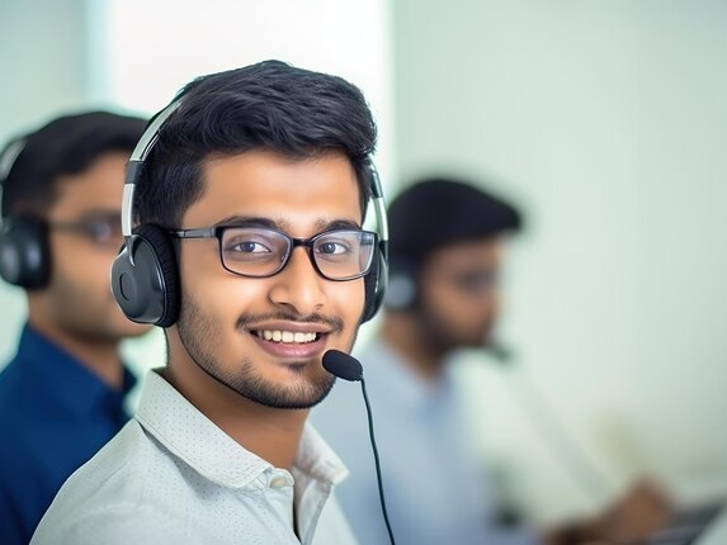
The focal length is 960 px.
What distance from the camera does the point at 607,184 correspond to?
2986 mm

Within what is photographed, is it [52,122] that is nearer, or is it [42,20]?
[52,122]

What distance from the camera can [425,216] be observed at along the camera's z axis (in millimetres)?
2160

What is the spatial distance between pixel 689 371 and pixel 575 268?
47 cm

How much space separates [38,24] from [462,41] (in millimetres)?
1297

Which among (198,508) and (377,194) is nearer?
(198,508)

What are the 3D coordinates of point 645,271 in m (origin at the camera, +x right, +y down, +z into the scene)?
(0.87, 0.00, 2.96)

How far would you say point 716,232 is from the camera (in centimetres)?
290

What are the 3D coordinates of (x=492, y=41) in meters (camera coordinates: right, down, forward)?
(0.41, -0.74, 3.06)

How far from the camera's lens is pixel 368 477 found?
178 cm

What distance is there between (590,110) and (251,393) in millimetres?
2351

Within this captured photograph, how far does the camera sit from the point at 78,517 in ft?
2.55

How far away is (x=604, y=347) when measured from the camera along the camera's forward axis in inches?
118

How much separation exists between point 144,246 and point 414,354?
4.19 feet

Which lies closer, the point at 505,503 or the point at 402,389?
the point at 402,389

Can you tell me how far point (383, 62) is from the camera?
9.75 ft

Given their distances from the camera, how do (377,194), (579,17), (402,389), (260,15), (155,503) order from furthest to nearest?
(579,17) > (260,15) > (402,389) > (377,194) > (155,503)

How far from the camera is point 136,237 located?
35.4 inches

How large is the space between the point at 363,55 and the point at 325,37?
25 cm

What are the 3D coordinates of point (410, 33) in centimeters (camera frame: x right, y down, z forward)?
(15, -77, 309)

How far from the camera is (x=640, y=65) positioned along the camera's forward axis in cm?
297

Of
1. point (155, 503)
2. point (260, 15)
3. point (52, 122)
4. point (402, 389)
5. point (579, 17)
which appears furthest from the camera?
point (579, 17)

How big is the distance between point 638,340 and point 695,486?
0.51 metres
